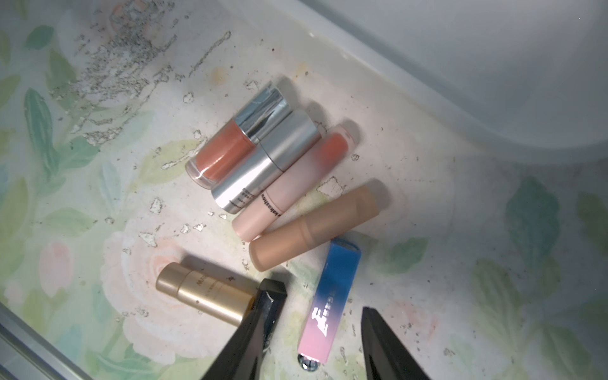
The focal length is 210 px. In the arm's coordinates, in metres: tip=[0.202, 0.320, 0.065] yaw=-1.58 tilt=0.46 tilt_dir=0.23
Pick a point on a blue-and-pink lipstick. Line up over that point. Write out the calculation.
Blue-and-pink lipstick: at (332, 295)
Going straight down, the gripper lands at: (314, 285)
Offset right in the image ≈ 0.011 m
Offset up in the image ≈ -0.006 m
Image right, in the arm's axes = (cos(yaw), sin(yaw)) = (cos(-1.58), sin(-1.58)) = (-0.009, -1.000)
Image up, in the arm's axes = (-sin(yaw), cos(yaw)) = (1.000, -0.009)
Move = offset right × image right + offset up × image up = 0.011 × (-0.009, -1.000) + (-0.006) × (1.000, -0.009) = (-0.006, -0.011) m
New position = tip + move = (0.202, 0.320) + (-0.006, -0.011) = (0.196, 0.309) m
Distance to move = √((-0.006)² + (-0.011)²) = 0.013 m
Lined up to begin with (within 0.02 m)? 0.013 < 0.02, so yes
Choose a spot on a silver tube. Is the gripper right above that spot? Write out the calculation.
Silver tube: at (266, 161)
Going straight down, the gripper lands at: (314, 285)
Offset right in the image ≈ -0.030 m
Offset up in the image ≈ 0.069 m
Image right, in the arm's axes = (cos(yaw), sin(yaw)) = (cos(-1.58), sin(-1.58)) = (-0.009, -1.000)
Image up, in the arm's axes = (-sin(yaw), cos(yaw)) = (1.000, -0.009)
Move = offset right × image right + offset up × image up = -0.030 × (-0.009, -1.000) + 0.069 × (1.000, -0.009) = (0.069, 0.029) m
New position = tip + move = (0.202, 0.320) + (0.069, 0.029) = (0.271, 0.349) m
Distance to move = √(0.069² + 0.029²) = 0.075 m
Lined up (within 0.02 m)? 0.075 ≥ 0.02, so no
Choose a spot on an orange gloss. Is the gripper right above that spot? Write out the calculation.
Orange gloss: at (237, 144)
Going straight down, the gripper lands at: (314, 285)
Offset right in the image ≈ -0.049 m
Offset up in the image ≈ 0.080 m
Image right, in the arm's axes = (cos(yaw), sin(yaw)) = (cos(-1.58), sin(-1.58)) = (-0.009, -1.000)
Image up, in the arm's axes = (-sin(yaw), cos(yaw)) = (1.000, -0.009)
Move = offset right × image right + offset up × image up = -0.049 × (-0.009, -1.000) + 0.080 × (1.000, -0.009) = (0.080, 0.048) m
New position = tip + move = (0.202, 0.320) + (0.080, 0.048) = (0.282, 0.368) m
Distance to move = √(0.080² + 0.048²) = 0.093 m
Lined up (within 0.02 m)? 0.093 ≥ 0.02, so no
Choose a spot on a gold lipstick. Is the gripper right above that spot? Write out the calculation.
Gold lipstick: at (204, 293)
Going straight down, the gripper lands at: (314, 285)
Offset right in the image ≈ -0.073 m
Offset up in the image ≈ -0.011 m
Image right, in the arm's axes = (cos(yaw), sin(yaw)) = (cos(-1.58), sin(-1.58)) = (-0.009, -1.000)
Image up, in the arm's axes = (-sin(yaw), cos(yaw)) = (1.000, -0.009)
Move = offset right × image right + offset up × image up = -0.073 × (-0.009, -1.000) + (-0.011) × (1.000, -0.009) = (-0.010, 0.073) m
New position = tip + move = (0.202, 0.320) + (-0.010, 0.073) = (0.192, 0.393) m
Distance to move = √((-0.010)² + 0.073²) = 0.074 m
Lined up (within 0.02 m)? 0.074 ≥ 0.02, so no
